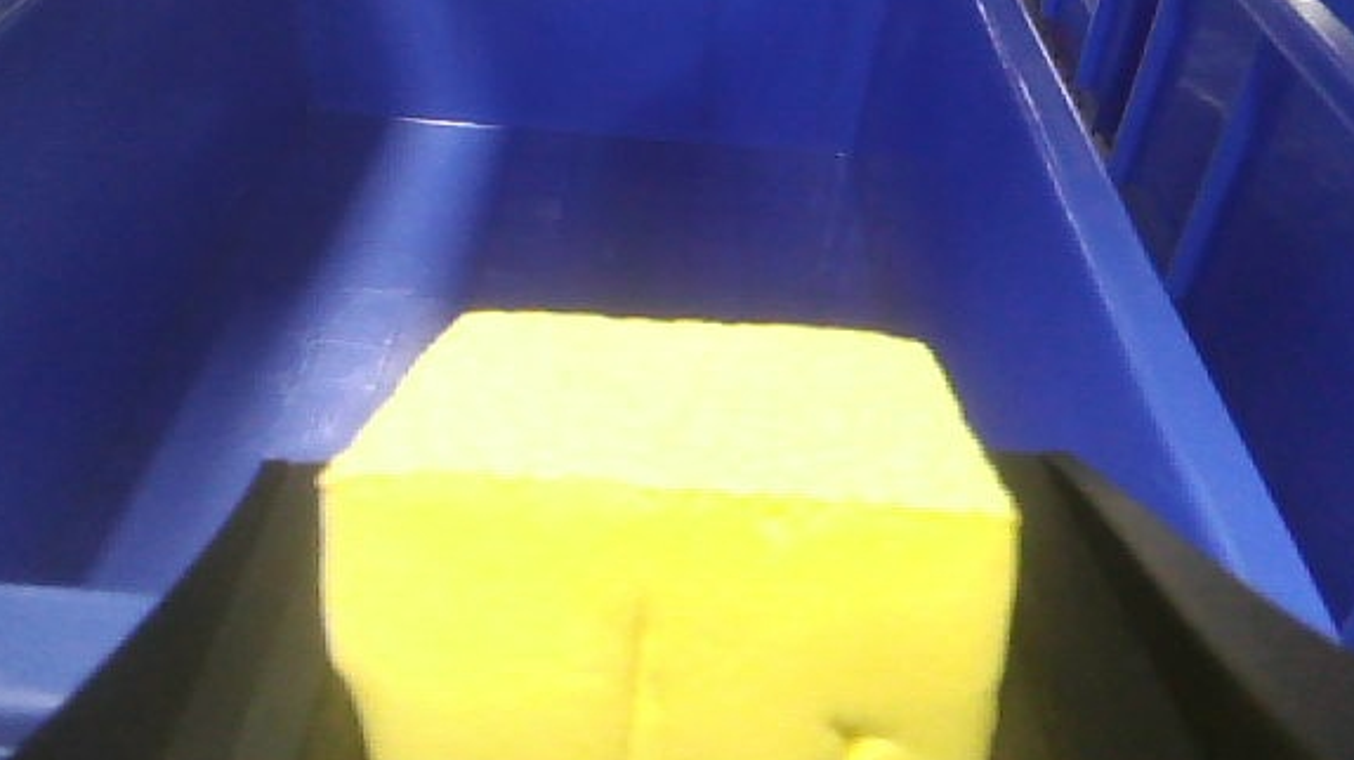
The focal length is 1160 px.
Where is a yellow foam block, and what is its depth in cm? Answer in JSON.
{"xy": [661, 570], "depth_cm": 7.6}
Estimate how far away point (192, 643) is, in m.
0.081
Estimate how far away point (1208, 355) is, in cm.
52.4
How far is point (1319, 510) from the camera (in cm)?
43.2
